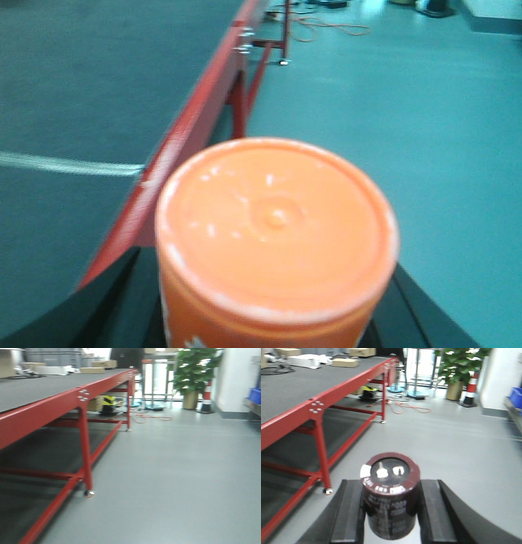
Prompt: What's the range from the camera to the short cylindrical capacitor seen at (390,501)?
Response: 0.10 m

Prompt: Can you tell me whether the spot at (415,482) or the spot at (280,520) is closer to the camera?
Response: the spot at (415,482)

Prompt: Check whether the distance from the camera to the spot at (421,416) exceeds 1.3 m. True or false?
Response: true

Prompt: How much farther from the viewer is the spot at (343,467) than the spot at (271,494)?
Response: 0.32 m

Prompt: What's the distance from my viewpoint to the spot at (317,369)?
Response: 1.66 m

